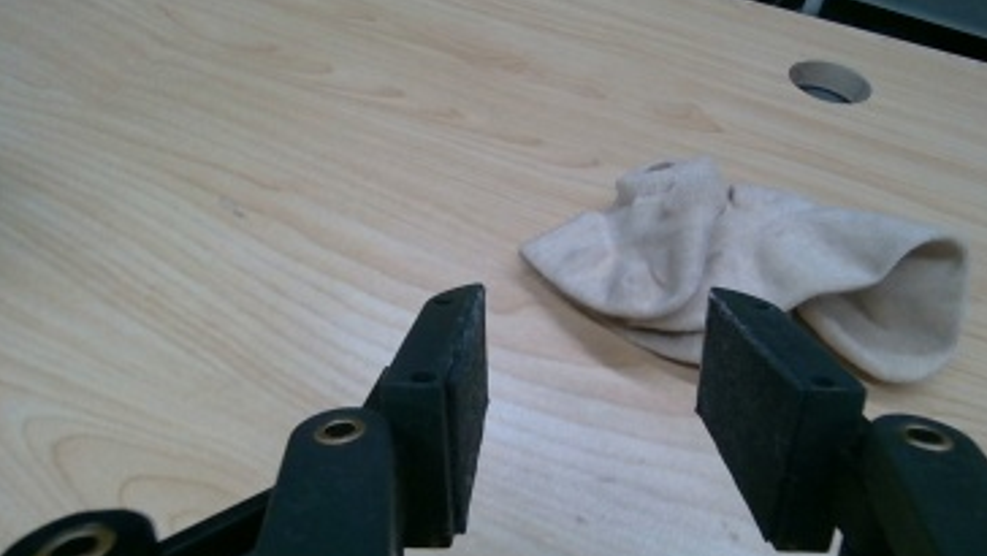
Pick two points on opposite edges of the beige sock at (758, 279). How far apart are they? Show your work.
Real size: about 14.9 cm
Edge pixels: (569, 222), (956, 339)
Size in the image = sqrt((956 - 569)^2 + (339 - 222)^2) = 404 px
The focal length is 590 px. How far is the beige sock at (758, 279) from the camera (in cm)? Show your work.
Depth = focal length * real size / size in the image = 590 * 14.9 / 404 = 21.8 cm
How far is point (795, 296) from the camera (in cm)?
20.2
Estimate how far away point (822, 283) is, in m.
0.201
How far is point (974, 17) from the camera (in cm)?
127.3
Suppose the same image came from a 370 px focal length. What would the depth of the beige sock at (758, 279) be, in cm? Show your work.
Depth = focal length * real size / size in the image = 370 * 14.9 / 404 = 13.6 cm
